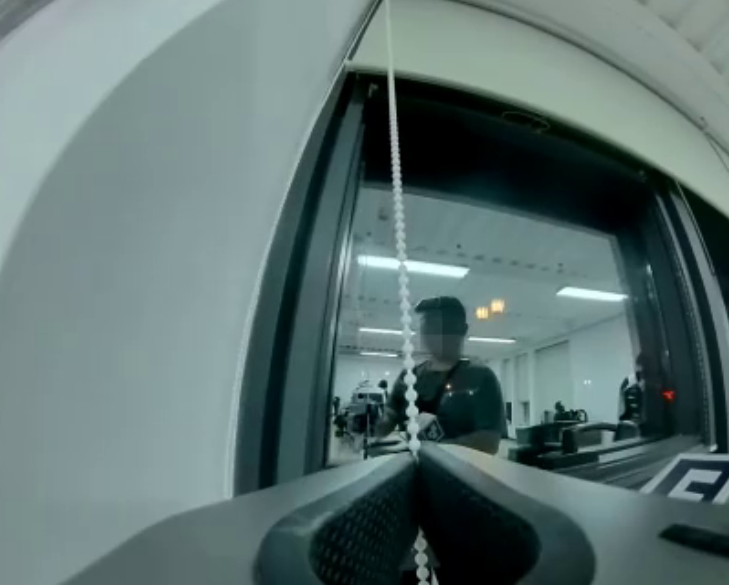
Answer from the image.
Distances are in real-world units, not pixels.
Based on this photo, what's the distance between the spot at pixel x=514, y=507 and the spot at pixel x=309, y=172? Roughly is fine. 411 millimeters
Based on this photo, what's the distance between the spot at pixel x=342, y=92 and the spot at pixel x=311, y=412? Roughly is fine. 553 millimeters
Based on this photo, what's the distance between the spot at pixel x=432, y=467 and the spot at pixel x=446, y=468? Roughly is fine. 9 millimeters
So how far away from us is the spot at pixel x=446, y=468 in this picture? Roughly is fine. 79 millimeters
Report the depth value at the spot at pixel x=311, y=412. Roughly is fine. 297 millimeters
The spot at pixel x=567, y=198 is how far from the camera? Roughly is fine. 619 millimeters
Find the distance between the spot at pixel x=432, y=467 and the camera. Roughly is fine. 86 millimeters
